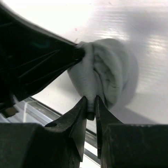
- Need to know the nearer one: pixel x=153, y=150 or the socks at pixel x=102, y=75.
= pixel x=153, y=150
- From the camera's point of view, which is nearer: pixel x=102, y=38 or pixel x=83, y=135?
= pixel x=83, y=135
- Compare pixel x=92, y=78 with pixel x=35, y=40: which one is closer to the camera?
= pixel x=35, y=40
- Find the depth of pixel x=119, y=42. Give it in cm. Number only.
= 14.7
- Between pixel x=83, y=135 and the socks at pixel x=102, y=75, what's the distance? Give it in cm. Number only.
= 6.7
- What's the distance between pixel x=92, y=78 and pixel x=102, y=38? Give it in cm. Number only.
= 5.1
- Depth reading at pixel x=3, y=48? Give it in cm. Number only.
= 10.2
